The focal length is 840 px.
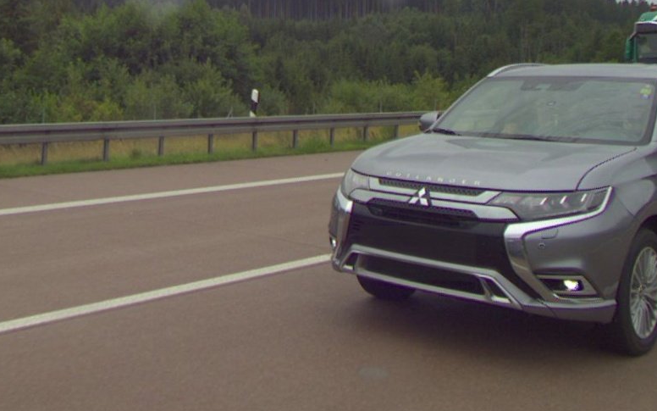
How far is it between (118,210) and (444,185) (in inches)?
190

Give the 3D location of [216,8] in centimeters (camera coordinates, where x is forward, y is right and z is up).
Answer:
(4349, -580, 986)

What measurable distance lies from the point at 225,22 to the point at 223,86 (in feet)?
25.6

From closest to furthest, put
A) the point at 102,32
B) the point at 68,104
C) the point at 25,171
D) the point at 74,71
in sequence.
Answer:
1. the point at 25,171
2. the point at 68,104
3. the point at 74,71
4. the point at 102,32

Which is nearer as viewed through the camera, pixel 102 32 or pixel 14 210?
pixel 14 210

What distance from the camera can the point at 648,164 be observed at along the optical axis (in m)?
5.34

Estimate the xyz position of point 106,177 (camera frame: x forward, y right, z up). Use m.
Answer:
(12.20, -3.26, 0.35)

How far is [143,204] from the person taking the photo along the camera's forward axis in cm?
976

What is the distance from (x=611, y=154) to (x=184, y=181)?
7.57 metres

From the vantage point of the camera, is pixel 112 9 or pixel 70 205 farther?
pixel 112 9

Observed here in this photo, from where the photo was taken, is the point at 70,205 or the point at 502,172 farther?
the point at 70,205

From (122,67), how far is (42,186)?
28537mm

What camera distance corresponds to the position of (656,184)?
524cm

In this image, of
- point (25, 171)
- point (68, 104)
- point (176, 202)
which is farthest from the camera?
point (68, 104)

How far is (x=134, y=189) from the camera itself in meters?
11.1

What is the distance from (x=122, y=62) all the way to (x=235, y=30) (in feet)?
23.1

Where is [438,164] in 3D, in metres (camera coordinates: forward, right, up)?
(5.46, 0.65, 0.25)

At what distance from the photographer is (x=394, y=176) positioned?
18.9 ft

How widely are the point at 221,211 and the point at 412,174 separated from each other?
14.1 ft

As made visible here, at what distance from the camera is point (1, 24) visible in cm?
5476

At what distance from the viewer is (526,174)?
5.27 meters

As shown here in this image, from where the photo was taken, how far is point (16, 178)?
459 inches

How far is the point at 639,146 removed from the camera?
18.1 feet
